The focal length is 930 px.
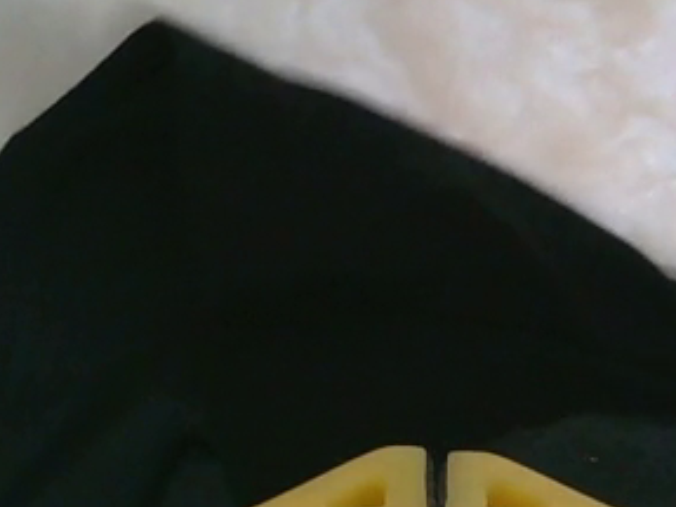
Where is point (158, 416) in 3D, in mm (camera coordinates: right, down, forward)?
(-51, 47, 281)

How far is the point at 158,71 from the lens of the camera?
1.010ft

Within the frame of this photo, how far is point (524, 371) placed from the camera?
0.32 metres

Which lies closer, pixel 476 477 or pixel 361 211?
pixel 476 477

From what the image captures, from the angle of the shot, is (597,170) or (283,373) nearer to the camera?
(283,373)

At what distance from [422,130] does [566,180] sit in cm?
6.0

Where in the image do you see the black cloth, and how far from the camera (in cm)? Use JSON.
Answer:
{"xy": [279, 274], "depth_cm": 30.3}

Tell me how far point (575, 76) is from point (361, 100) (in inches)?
3.67

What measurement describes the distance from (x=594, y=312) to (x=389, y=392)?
8.3 cm

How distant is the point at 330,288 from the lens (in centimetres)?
30.8

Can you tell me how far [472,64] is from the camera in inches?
13.65

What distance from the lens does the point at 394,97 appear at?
334 millimetres

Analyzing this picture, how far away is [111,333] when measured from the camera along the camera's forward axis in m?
0.28

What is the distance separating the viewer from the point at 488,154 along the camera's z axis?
33.8 cm

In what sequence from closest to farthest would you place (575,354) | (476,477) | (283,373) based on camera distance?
1. (476,477)
2. (283,373)
3. (575,354)

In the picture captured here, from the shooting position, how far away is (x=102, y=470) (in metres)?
0.27

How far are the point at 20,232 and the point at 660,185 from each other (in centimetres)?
23.3

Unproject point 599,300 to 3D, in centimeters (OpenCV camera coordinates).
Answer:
(9.5, 1.7, 33.2)
